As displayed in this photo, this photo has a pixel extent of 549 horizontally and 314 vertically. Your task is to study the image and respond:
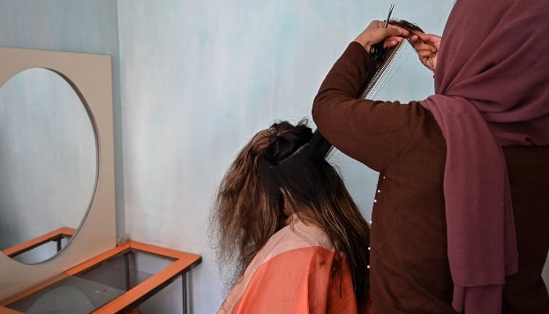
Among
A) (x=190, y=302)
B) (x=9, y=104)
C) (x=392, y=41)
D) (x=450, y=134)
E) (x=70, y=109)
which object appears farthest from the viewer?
(x=190, y=302)

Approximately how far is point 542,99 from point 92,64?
1.41m

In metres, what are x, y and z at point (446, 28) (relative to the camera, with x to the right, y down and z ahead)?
(0.28, -0.21, 0.67)

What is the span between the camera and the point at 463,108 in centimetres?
58

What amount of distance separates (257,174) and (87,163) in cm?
92

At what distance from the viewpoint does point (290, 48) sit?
53.8 inches

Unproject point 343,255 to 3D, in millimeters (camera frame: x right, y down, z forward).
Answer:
(147, 209, 869)

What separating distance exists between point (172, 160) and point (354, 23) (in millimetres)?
873

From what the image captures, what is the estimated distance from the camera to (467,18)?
24.2 inches

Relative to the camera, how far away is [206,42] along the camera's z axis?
58.3 inches

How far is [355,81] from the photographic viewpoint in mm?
718

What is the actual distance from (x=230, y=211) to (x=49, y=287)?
2.64ft

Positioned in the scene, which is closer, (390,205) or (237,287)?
(390,205)

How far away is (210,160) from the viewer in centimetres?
158

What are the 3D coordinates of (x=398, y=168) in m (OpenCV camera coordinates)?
(0.18, 0.02, 0.61)

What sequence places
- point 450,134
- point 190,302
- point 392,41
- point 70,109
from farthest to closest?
point 190,302 > point 70,109 > point 392,41 > point 450,134

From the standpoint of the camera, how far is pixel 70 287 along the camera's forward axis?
138cm

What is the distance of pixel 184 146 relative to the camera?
1607mm

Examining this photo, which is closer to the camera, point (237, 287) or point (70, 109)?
point (237, 287)

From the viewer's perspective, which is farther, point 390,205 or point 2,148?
point 2,148

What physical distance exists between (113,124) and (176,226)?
49 centimetres

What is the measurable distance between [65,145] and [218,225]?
666 millimetres

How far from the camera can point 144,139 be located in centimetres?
168
